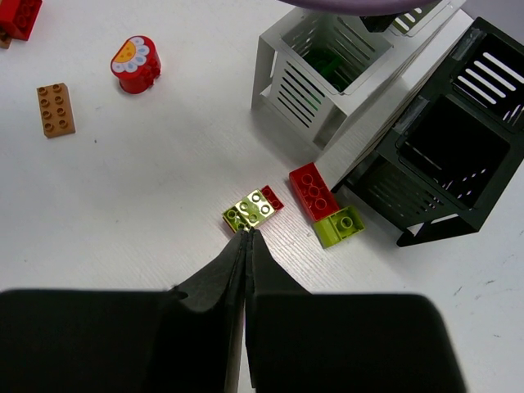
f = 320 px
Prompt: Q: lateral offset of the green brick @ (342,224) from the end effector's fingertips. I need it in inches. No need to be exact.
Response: Right by 4 in.

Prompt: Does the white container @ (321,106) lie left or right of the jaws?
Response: Right.

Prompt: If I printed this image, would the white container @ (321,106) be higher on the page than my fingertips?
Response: Yes.

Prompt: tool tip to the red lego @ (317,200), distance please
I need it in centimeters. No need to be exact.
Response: 23 cm.

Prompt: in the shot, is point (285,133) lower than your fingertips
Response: No.

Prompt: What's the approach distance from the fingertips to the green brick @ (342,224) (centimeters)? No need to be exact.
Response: 13 cm.

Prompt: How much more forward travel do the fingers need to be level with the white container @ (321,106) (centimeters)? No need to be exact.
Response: 18 cm.

